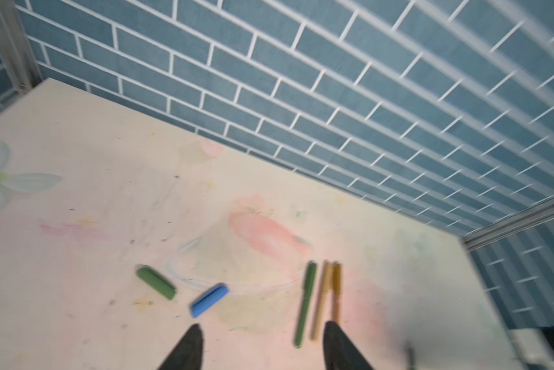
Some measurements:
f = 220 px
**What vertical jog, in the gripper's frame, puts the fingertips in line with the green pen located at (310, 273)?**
down: 7.8 in

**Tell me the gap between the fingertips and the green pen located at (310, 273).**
~13.0 in

